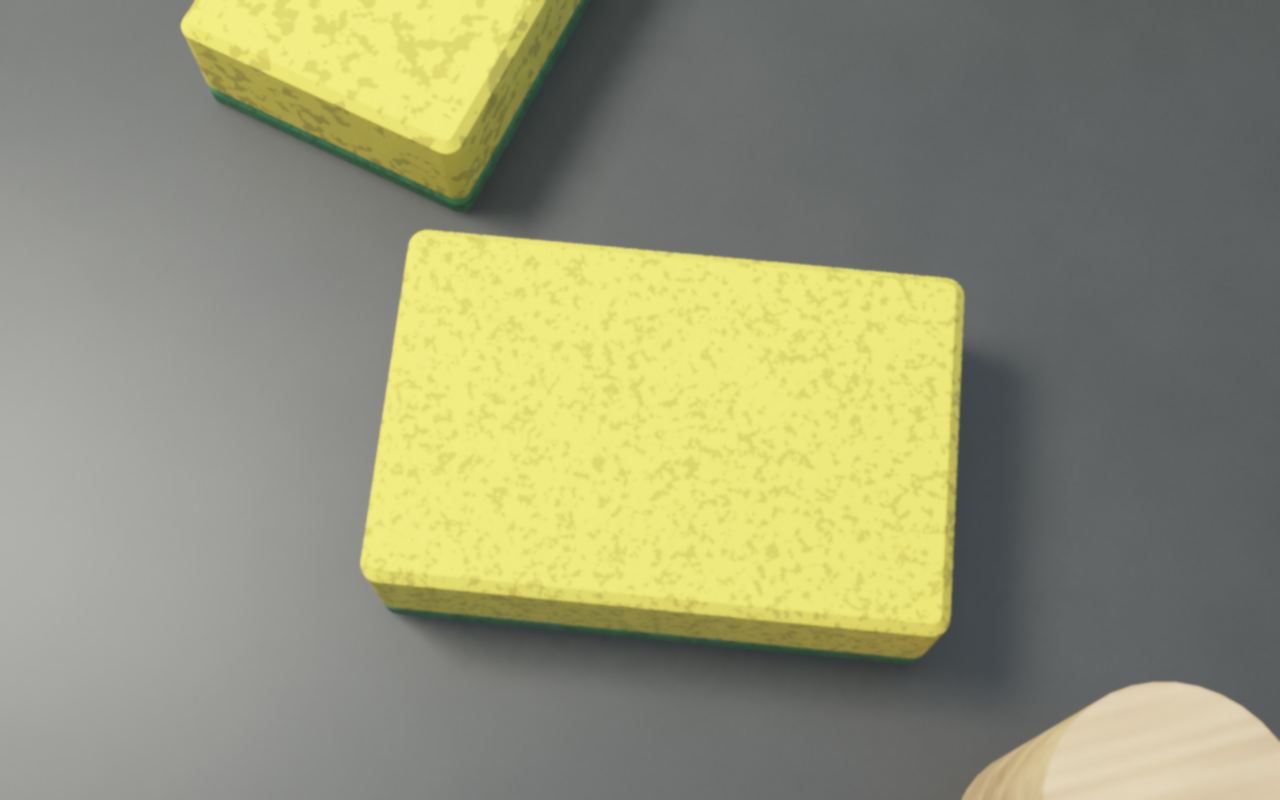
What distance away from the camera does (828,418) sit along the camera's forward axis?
1.106ft

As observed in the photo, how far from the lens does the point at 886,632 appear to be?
32.7 centimetres

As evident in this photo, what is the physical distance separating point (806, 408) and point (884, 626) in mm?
44

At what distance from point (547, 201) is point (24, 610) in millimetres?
140

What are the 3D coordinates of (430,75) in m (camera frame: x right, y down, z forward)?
(-0.043, -0.067, 0.362)

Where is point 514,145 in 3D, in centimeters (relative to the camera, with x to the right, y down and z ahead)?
(-2.8, -5.7, 39.3)

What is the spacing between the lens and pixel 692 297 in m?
0.345

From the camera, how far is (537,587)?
32.7 cm

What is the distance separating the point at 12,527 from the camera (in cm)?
36.4

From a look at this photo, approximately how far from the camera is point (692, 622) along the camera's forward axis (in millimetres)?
336

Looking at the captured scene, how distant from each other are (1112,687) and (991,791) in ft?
0.175

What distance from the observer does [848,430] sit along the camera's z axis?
1.104ft

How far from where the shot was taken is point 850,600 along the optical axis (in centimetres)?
32.6

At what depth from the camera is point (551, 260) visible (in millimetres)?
347

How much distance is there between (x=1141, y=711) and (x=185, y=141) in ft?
0.791

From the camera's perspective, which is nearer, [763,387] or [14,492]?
[763,387]

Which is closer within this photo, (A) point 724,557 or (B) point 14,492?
(A) point 724,557

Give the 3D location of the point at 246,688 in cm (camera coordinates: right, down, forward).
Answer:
(-8.0, 5.8, 35.4)

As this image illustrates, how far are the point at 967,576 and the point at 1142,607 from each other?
3.6 cm

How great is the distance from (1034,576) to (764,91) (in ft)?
0.408

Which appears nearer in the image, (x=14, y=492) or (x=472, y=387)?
(x=472, y=387)
